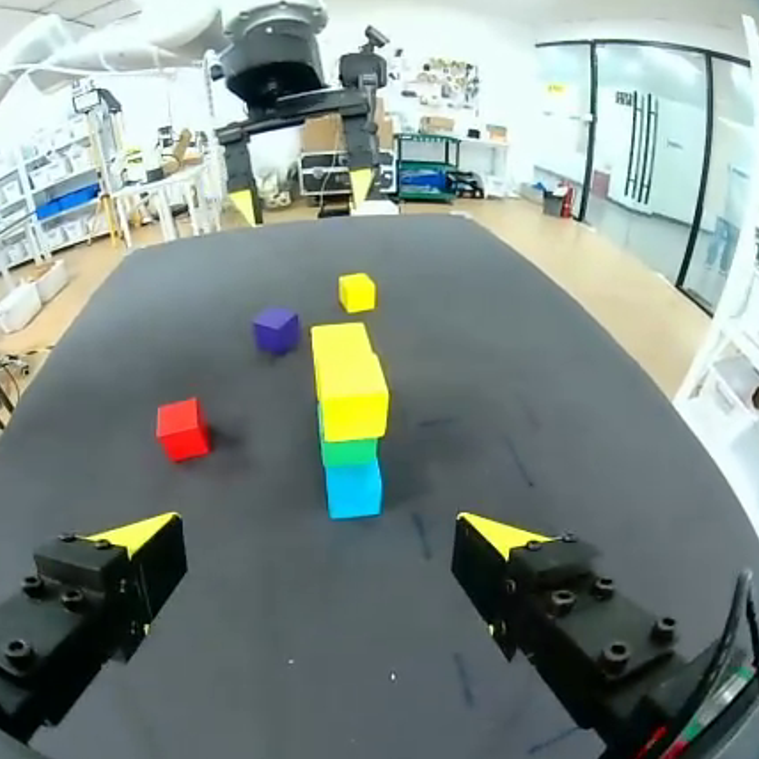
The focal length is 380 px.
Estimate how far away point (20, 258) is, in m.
3.273
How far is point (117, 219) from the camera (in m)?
3.338
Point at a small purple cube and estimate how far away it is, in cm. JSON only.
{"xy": [275, 325], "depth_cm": 32.6}
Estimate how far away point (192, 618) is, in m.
0.167
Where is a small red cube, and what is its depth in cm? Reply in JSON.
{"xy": [181, 428], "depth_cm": 23.8}
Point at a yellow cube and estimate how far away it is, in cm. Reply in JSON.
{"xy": [350, 383], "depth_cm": 17.1}
